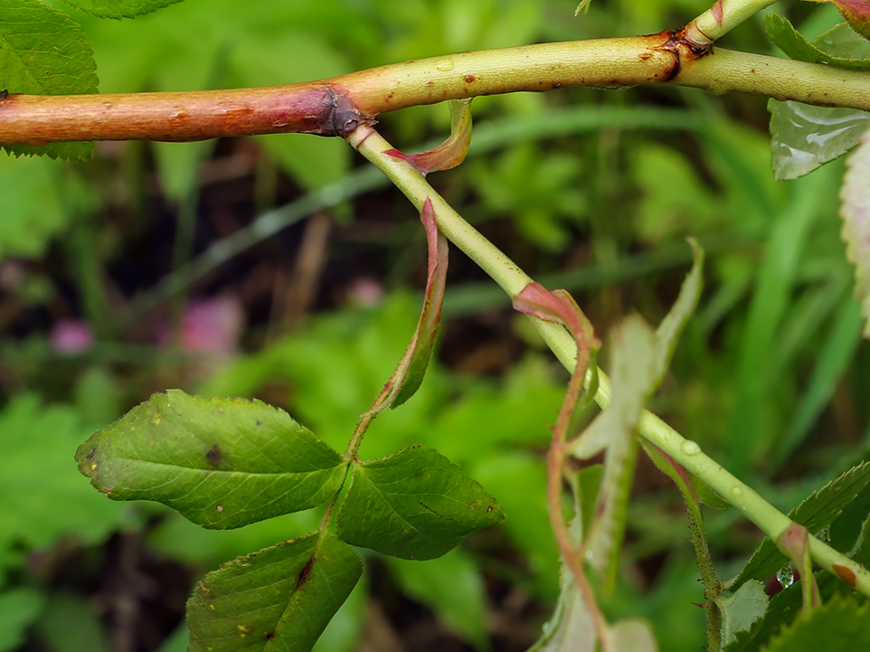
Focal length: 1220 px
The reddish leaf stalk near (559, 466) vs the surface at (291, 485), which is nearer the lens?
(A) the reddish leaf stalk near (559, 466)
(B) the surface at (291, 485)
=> A
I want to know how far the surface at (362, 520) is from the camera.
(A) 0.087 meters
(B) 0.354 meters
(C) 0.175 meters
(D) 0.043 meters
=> C
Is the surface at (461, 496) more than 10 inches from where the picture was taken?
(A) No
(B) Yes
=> A
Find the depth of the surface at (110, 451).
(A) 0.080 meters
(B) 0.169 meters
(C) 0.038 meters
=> B
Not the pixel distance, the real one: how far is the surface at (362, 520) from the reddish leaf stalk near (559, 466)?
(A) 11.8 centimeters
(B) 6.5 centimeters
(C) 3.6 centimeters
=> C
